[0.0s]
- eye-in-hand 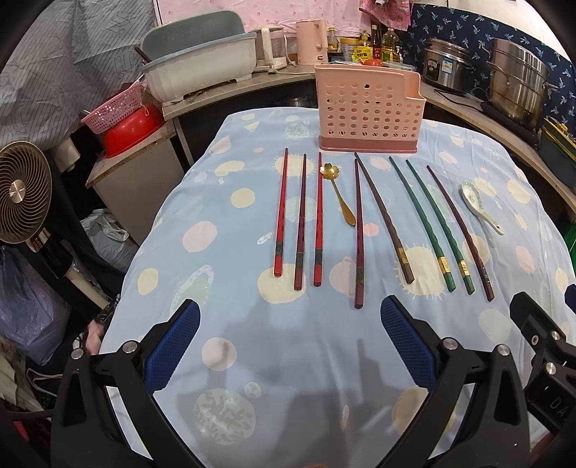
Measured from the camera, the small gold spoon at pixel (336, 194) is 28.1 centimeters away.
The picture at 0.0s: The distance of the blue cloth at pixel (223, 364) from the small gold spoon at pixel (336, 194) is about 23.3 centimeters.
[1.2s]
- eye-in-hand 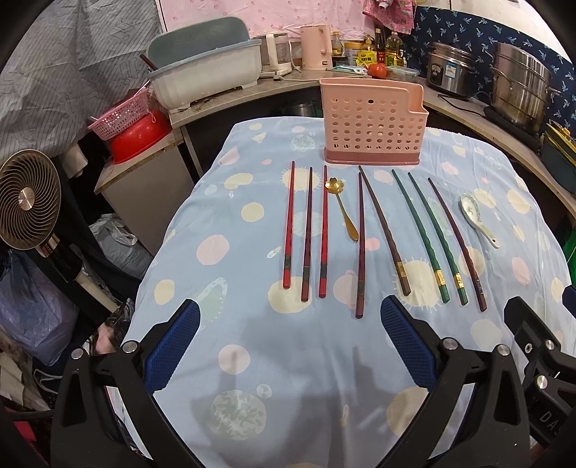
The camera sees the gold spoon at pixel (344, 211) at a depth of 29.6 centimeters.
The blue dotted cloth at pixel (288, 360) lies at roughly 17.8 centimeters from the camera.
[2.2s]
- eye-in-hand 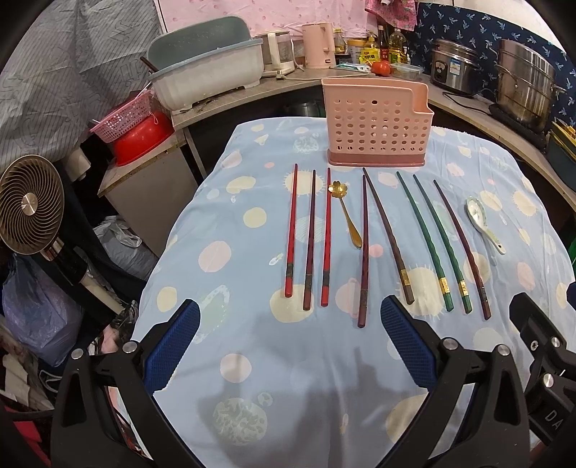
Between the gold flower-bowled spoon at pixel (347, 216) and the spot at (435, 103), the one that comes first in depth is the gold flower-bowled spoon at pixel (347, 216).
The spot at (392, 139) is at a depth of 31.2 centimeters.
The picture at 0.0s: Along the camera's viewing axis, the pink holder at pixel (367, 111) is 29.5 centimeters out.
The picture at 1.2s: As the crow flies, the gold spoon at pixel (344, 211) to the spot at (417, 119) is 21.0 centimeters.
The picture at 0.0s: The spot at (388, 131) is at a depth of 31.5 centimeters.
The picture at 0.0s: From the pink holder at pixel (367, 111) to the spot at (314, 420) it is 38.8 centimeters.
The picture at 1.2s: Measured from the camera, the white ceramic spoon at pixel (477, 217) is 24.9 centimeters away.
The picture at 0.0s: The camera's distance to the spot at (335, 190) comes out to 28.7 centimeters.
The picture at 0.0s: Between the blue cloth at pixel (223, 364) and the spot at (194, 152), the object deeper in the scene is the spot at (194, 152).
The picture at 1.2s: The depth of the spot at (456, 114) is 49.8 centimeters.
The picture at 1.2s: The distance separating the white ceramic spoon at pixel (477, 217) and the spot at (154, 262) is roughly 49.1 centimeters.
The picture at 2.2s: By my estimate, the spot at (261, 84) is 67.7 centimeters from the camera.
